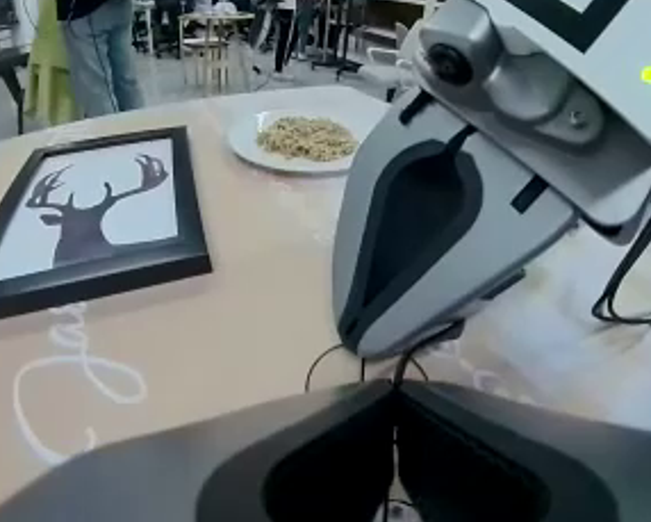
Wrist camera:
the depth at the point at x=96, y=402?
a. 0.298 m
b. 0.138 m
b
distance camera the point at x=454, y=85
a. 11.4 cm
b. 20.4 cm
a
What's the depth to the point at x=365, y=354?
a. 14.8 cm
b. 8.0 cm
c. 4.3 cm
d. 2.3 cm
a
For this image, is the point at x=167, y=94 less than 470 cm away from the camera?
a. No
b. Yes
b
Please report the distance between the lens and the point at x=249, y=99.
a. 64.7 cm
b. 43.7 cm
b
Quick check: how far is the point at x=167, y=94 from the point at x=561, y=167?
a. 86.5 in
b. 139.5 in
b
